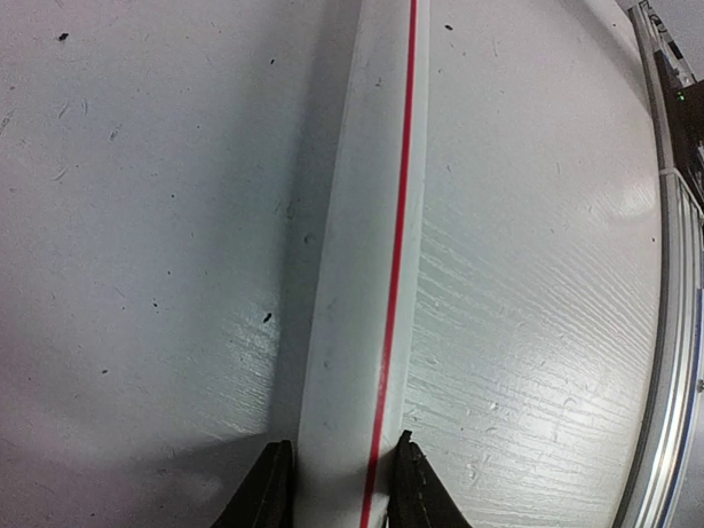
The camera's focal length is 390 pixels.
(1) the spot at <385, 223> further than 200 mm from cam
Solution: No
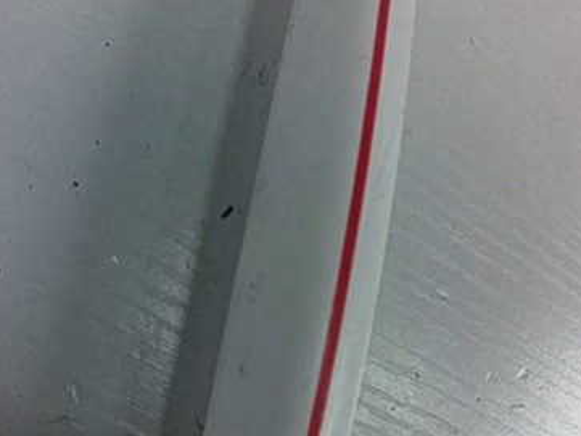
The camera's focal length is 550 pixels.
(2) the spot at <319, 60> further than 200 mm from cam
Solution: No
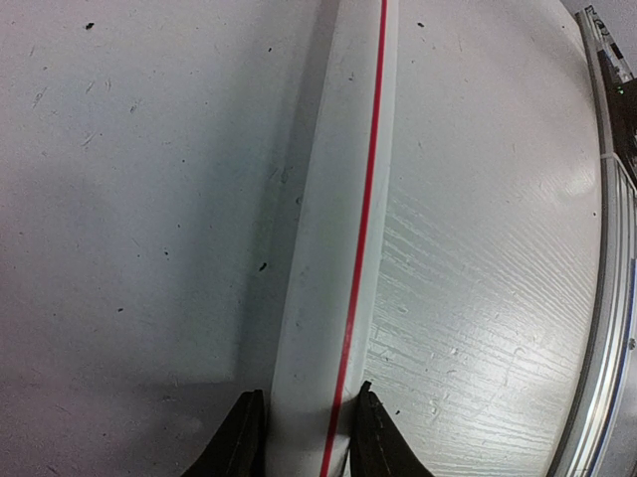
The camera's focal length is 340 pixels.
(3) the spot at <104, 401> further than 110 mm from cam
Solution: No
